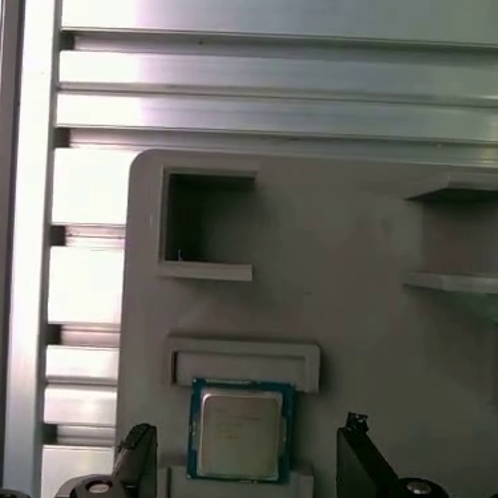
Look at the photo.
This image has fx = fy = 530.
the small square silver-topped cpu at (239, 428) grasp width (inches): 1.3
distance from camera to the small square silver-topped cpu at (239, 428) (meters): 0.190
